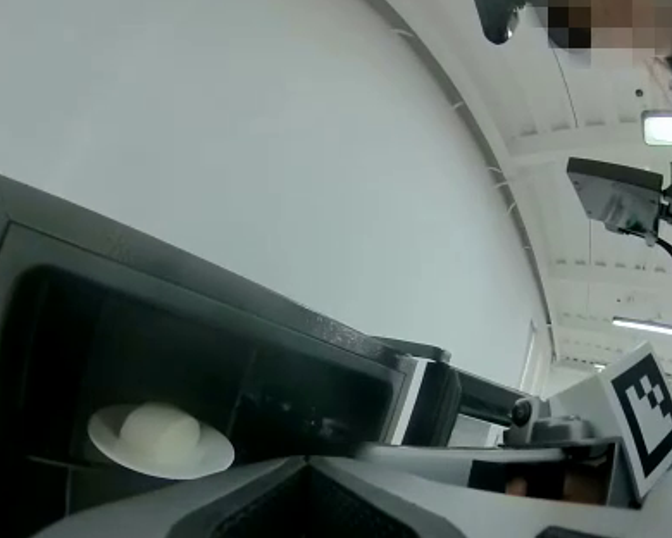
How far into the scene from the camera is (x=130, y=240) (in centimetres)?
10.9

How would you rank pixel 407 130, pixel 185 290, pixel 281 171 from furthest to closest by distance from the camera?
pixel 407 130 > pixel 281 171 > pixel 185 290

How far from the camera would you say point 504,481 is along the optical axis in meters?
0.089

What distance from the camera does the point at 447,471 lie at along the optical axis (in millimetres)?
96

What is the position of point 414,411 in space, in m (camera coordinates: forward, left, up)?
(0.222, -0.079, -0.134)

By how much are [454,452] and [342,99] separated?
1031mm

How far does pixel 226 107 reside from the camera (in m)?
0.610

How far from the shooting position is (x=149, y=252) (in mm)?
115

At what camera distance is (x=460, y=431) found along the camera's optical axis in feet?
0.802

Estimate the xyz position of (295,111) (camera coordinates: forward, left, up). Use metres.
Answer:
(0.748, 0.111, 0.477)

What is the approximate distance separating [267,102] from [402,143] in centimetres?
59.8

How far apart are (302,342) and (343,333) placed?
0.123ft

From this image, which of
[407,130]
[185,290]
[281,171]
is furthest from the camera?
[407,130]

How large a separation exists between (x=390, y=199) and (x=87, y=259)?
98.2 centimetres

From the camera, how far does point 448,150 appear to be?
1348 millimetres

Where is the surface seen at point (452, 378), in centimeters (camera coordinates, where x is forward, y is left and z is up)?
(22.2, -11.3, -9.9)

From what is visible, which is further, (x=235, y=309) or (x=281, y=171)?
(x=281, y=171)

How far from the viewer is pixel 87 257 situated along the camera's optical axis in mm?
96

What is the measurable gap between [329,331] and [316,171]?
27.02 inches

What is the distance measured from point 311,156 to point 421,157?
62.1 centimetres

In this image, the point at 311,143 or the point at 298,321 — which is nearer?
the point at 298,321

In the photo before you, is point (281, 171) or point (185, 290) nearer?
point (185, 290)

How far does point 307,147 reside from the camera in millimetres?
764
